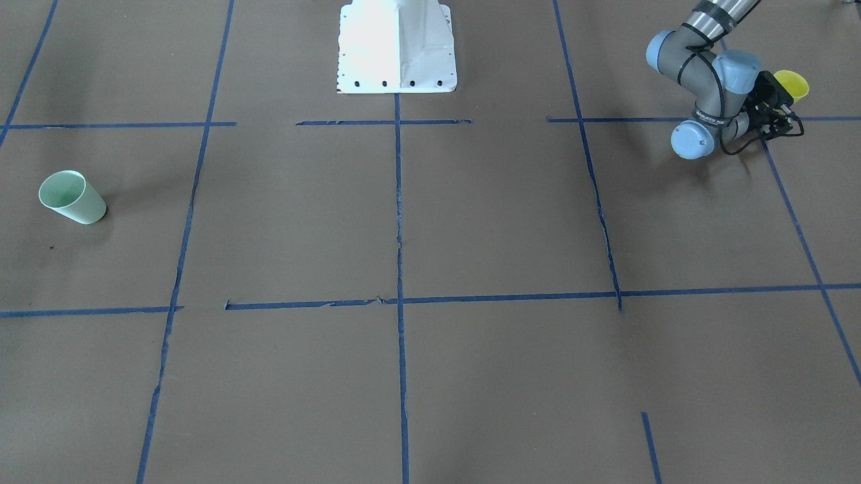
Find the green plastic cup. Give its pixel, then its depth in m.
(68, 192), 0.850 m
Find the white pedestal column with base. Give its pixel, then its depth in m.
(385, 46), 0.995 m
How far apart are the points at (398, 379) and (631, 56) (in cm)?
92.7
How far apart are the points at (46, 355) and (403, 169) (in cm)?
70.0
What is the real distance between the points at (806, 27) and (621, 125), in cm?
64.0
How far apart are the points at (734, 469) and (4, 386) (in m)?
1.184
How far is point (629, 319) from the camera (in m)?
0.842
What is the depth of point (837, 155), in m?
1.015
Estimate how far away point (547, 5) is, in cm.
116.5
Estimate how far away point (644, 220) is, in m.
0.924
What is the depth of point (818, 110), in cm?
106.6
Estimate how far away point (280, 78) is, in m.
1.029
